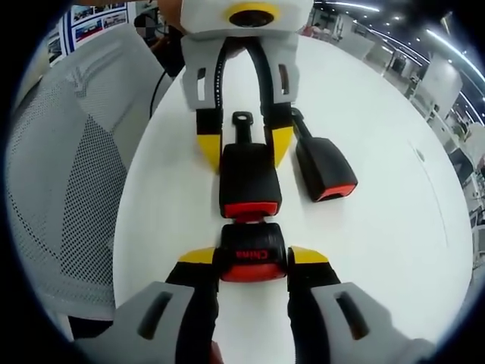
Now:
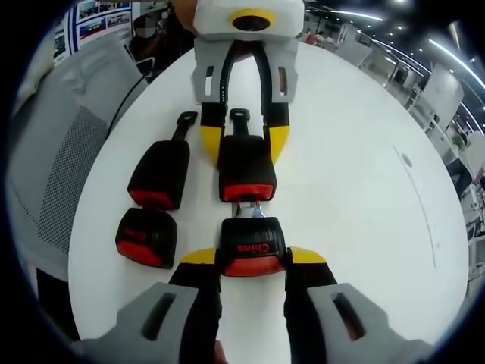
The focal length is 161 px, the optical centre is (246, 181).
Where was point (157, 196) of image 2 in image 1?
[260, 203]
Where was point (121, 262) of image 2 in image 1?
hidden
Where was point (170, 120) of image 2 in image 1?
hidden
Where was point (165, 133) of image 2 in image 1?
hidden
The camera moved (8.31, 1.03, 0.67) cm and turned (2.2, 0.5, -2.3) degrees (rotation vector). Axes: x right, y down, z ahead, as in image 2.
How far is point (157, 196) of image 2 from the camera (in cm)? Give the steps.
Same point in image 1: (260, 203)
Lens distortion: too large to triangulate
Depth by eye ≈ 11.8 cm
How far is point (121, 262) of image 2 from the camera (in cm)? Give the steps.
Same point in image 1: hidden, so can't triangulate
Depth by eye ≈ 10.7 cm
